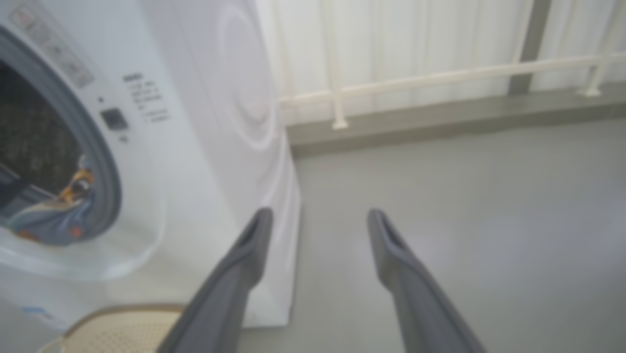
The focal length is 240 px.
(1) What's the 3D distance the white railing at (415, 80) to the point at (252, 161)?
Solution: 0.951 m
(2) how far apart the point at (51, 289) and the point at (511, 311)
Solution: 0.905 m
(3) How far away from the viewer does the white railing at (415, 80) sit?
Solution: 1.039 m
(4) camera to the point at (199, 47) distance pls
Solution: 0.271 m
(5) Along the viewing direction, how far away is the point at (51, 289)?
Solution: 0.442 m
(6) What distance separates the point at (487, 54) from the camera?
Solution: 1.011 m
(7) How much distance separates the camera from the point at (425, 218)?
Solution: 0.713 m
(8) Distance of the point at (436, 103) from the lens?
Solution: 1.182 m
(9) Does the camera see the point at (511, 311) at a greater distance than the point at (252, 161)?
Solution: yep
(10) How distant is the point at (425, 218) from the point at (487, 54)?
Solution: 0.857 m
